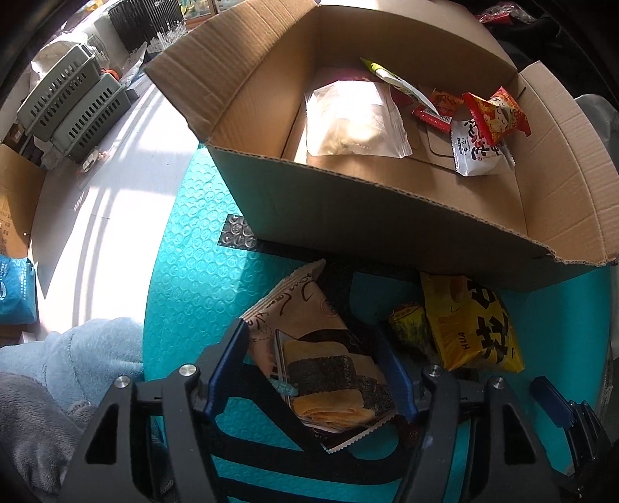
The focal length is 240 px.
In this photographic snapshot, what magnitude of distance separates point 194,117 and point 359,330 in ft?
0.446

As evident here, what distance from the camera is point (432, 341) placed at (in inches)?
4.51

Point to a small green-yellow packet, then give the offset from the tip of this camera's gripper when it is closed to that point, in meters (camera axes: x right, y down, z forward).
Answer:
(410, 325), offset (0.055, -0.001, -0.015)

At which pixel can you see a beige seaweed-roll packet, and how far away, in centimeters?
(321, 360), 11.1 centimeters

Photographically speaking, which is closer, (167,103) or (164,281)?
(164,281)

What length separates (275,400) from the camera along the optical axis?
0.416 ft

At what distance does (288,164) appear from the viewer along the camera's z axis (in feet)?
0.215

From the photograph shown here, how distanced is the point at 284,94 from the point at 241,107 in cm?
6.8

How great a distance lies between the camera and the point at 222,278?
0.145 m

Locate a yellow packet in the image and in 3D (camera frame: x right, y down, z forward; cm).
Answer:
[472,325], at (9.0, 3.5, 10.5)

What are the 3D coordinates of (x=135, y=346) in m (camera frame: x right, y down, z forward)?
(-0.140, 0.069, 0.146)

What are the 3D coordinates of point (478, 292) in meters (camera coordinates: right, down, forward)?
(0.101, 0.018, 0.115)

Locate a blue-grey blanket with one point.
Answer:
(58, 387)

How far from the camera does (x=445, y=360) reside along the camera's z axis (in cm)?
9.3

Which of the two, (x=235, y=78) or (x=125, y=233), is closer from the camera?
(x=235, y=78)

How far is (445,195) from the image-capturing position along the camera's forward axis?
157 millimetres

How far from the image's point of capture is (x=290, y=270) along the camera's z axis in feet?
0.476

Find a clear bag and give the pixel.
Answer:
[352, 116]

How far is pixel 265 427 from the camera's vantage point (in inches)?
4.81

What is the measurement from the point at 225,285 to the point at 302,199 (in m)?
0.087

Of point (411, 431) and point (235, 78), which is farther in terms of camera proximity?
point (411, 431)

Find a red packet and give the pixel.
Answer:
[495,116]

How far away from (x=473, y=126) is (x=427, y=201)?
0.177 m
